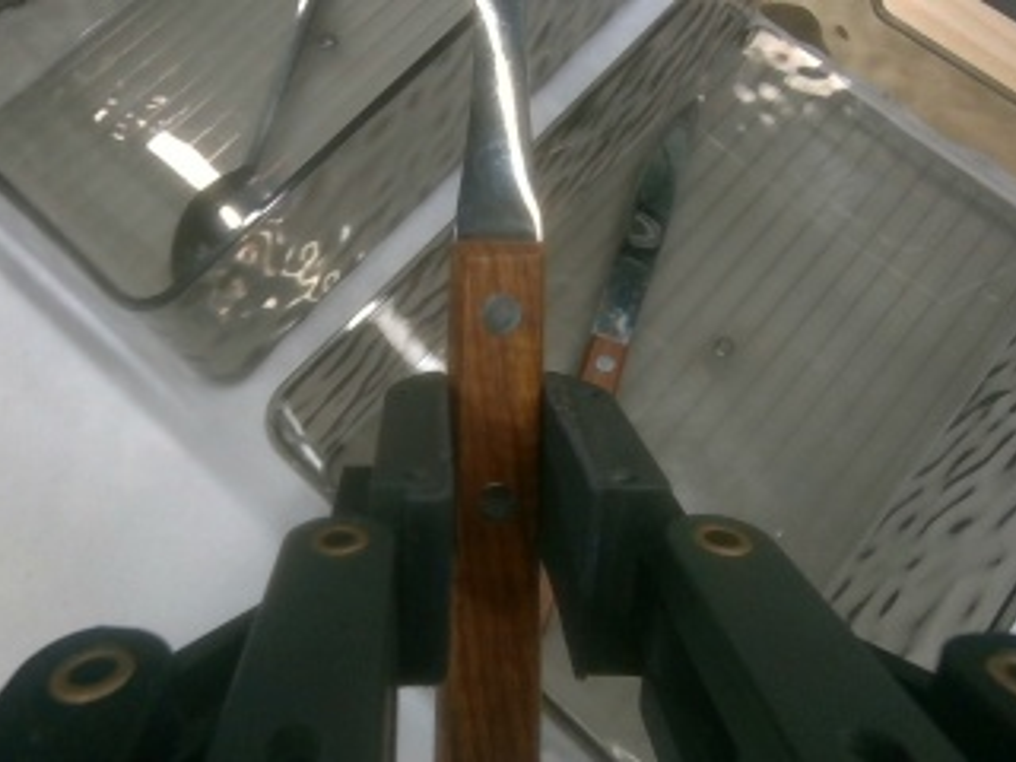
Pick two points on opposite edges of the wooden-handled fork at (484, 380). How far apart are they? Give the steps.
Real size ≈ 1.2 cm
Opposite edges: (450, 380), (542, 382)
Apparent size = √((542 − 450)² + (382 − 380)²) = 92 px
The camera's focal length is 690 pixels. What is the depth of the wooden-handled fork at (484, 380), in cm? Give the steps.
Distance from the camera = focal length × real size / apparent size = 690 × 1.2 / 92 = 9.0 cm
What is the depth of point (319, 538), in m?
0.07
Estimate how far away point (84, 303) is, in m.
0.25
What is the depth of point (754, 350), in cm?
24.4
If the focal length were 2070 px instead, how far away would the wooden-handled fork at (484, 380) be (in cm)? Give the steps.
Distance from the camera = focal length × real size / apparent size = 2070 × 1.2 / 92 = 27.0 cm
